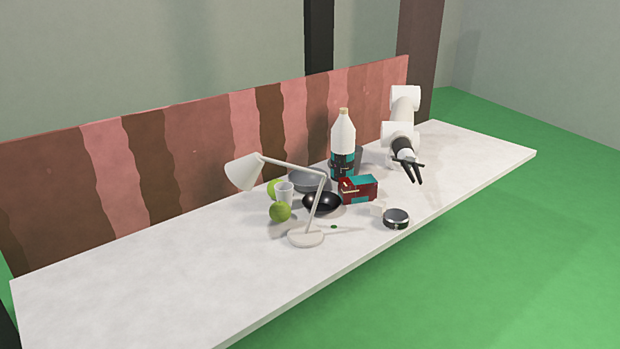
d_depth(the spot at [376, 73], the can at [396, 219]) = 80cm.
depth of the cube at [378, 208] = 131cm.
depth of the bottle at [342, 148] = 139cm.
distance between the cube at [378, 208] and the cup at [284, 194] = 32cm.
the spot at [386, 158]/the cup at [284, 194] farther from lens = The spot at [386, 158].
the spot at [427, 287] depth value = 204cm.
